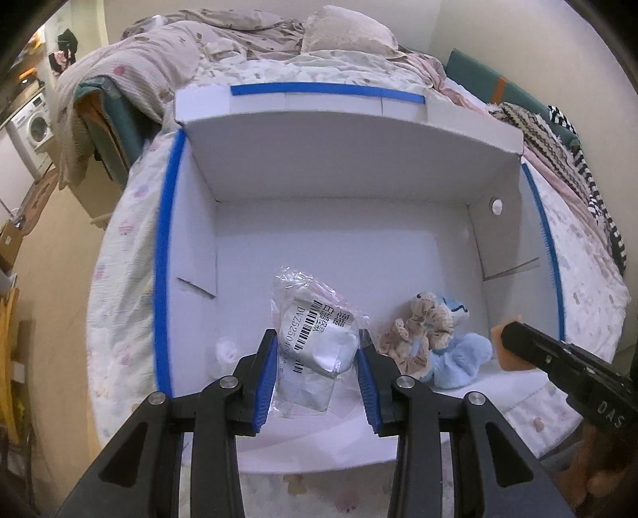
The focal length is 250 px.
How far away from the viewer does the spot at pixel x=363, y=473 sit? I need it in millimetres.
175 mm
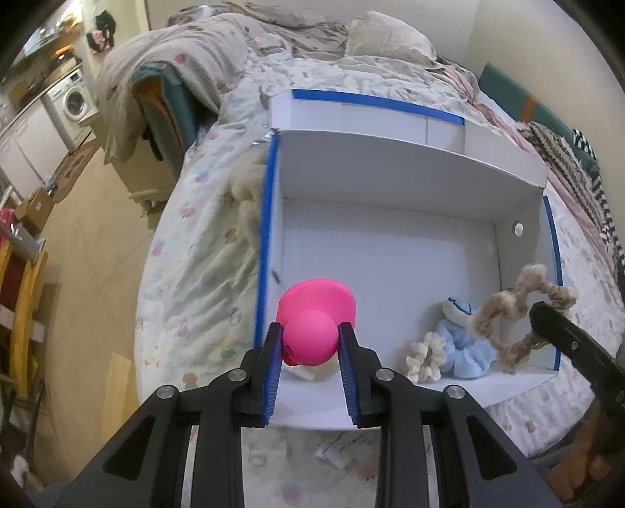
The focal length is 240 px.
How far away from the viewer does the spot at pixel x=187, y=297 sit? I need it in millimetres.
273 mm
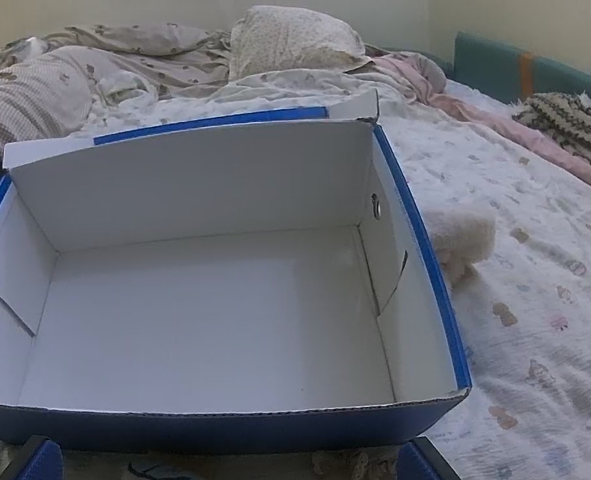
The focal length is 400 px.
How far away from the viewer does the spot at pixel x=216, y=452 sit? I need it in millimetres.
238 mm
